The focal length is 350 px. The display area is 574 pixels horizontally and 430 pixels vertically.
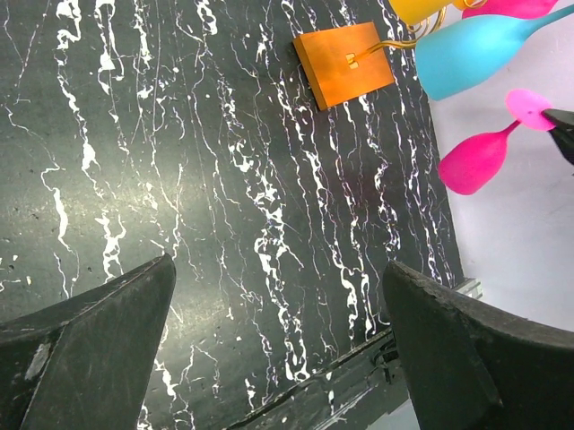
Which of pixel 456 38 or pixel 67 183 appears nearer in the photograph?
pixel 67 183

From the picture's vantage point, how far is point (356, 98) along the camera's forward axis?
2.099 feet

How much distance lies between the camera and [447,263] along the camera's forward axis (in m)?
0.773

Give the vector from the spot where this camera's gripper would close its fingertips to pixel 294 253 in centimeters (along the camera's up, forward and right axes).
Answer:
(-3.3, 36.7, 2.2)

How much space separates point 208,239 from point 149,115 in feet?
0.534

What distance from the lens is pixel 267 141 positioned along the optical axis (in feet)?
1.665

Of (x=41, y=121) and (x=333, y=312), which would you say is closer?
(x=41, y=121)

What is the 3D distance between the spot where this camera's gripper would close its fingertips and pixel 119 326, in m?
0.067

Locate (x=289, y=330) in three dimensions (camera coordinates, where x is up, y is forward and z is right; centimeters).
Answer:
(-15.9, 49.6, 1.2)

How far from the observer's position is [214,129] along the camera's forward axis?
1.501 feet

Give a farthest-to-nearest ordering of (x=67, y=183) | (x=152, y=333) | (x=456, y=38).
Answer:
(x=456, y=38) > (x=67, y=183) > (x=152, y=333)

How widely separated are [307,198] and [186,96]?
0.226 meters

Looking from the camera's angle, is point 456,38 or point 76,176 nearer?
point 76,176

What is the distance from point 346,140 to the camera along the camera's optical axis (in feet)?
2.008

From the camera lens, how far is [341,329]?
1.829ft

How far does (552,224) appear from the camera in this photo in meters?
0.694

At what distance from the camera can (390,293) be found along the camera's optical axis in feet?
0.448

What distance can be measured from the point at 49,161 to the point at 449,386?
38.5cm

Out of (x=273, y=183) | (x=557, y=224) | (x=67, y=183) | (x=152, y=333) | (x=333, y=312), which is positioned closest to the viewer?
(x=152, y=333)

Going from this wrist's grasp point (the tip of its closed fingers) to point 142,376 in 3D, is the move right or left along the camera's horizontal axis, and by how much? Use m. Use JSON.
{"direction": "left", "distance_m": 0.044}

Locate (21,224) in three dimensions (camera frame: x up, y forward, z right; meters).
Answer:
(-0.006, 0.324, -0.242)

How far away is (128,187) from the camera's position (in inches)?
15.19

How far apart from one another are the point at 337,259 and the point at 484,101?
50.4 cm

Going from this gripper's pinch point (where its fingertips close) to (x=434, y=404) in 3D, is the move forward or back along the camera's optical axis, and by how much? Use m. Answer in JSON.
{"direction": "back", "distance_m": 0.052}

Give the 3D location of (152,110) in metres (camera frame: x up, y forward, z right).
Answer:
(0.125, 0.411, -0.151)

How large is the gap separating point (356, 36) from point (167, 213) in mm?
472
